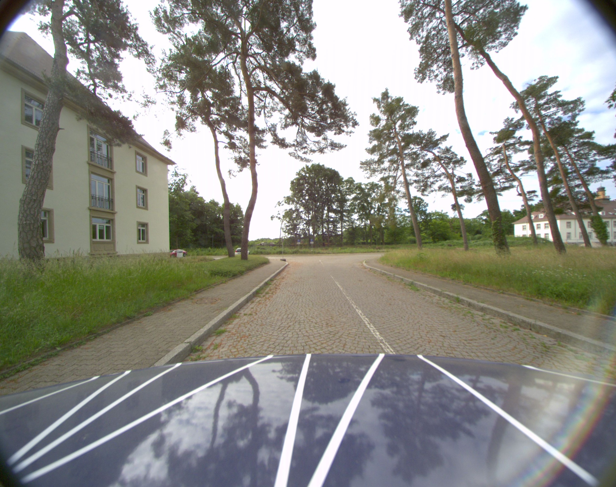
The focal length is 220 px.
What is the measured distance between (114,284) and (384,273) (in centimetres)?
1124

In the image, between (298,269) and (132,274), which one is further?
(298,269)

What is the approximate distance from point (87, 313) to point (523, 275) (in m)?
11.2

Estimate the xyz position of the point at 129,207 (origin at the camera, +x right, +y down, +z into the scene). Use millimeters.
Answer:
(-16882, -3627, 20279)

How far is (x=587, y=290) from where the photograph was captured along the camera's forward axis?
504cm

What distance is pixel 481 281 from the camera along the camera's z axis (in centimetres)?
750

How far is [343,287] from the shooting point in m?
8.93

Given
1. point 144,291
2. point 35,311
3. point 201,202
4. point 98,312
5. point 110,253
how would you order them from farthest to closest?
1. point 201,202
2. point 110,253
3. point 144,291
4. point 98,312
5. point 35,311

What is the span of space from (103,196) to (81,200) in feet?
6.74

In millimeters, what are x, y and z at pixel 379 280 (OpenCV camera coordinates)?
(3388, 1690, 10473)

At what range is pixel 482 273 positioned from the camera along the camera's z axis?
302 inches

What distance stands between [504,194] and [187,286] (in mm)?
49133

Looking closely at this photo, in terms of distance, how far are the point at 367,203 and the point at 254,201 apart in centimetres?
6702

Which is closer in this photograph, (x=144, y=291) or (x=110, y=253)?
(x=144, y=291)

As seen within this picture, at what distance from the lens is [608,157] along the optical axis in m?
29.9

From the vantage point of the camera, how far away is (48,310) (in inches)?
152

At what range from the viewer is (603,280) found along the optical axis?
5.80 meters

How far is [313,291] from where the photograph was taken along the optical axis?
324 inches

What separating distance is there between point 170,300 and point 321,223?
65.0 meters

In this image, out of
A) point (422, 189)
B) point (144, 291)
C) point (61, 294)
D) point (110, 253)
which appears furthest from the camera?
point (422, 189)

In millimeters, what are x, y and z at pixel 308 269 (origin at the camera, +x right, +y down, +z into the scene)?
(-80, 1691, 15450)

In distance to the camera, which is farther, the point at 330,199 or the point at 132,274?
the point at 330,199

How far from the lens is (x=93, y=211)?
663 inches
